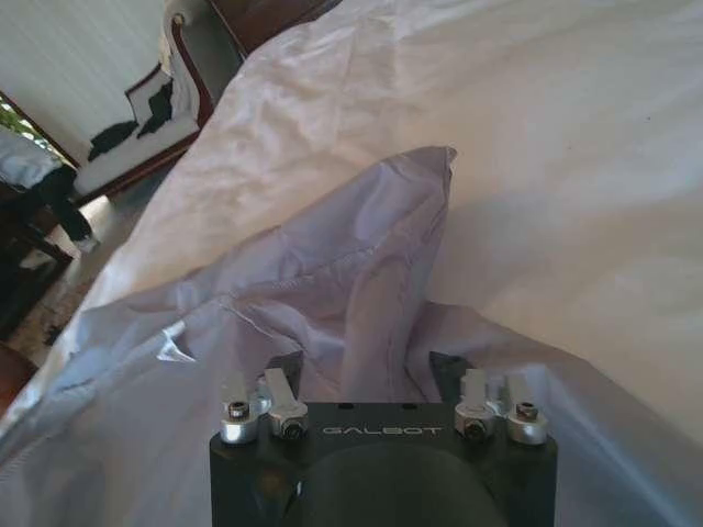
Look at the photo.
Does point [188, 68] or point [92, 209] sit farther from the camera?

Point [92, 209], I'd say.

Find the depth of point [138, 155]. Use m.

Maybe 2.99 m.

How far back from the lens is point [21, 227] (m)?

I'd estimate 3.12 m.

Let me know the depth of point [488, 410]. Use m.

About 0.12 m from the camera.

depth from camera for point [342, 32]
Use m.

Close to 0.97 m.

Now find how far point [488, 410] is from point [342, 32]. Use m.

Just about 1.02 m.

If I drew a straight line from point [21, 227] to point [92, 209], how long would it be (m)?

Estimated: 0.78 m.

Report the depth value at point [419, 316]. Use m.

Roughly 0.27 m.

